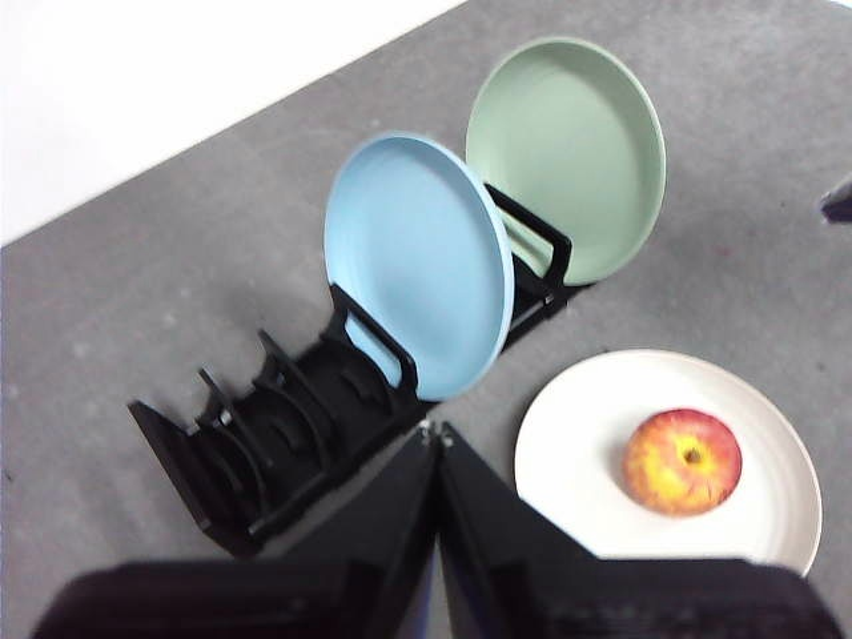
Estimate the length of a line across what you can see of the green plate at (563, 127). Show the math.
Actual size: about 18.8 cm
Opposite edges: (504, 62), (646, 236)
Size in pixels = sqrt((646 - 504)^2 + (236 - 62)^2) = 225 px
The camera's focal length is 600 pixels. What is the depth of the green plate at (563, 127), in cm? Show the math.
Distance from the camera = focal length * actual size / size in pixels = 600 * 18.8 / 225 = 50.1 cm
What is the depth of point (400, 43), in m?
0.836
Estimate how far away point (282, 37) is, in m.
0.745
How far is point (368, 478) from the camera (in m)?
0.468
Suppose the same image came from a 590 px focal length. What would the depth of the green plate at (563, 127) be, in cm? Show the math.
Distance from the camera = focal length * actual size / size in pixels = 590 * 18.8 / 225 = 49.3 cm
